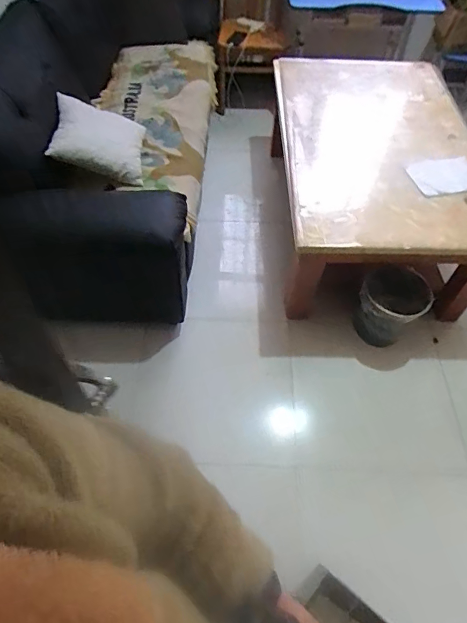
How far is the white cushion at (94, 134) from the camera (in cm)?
146.3
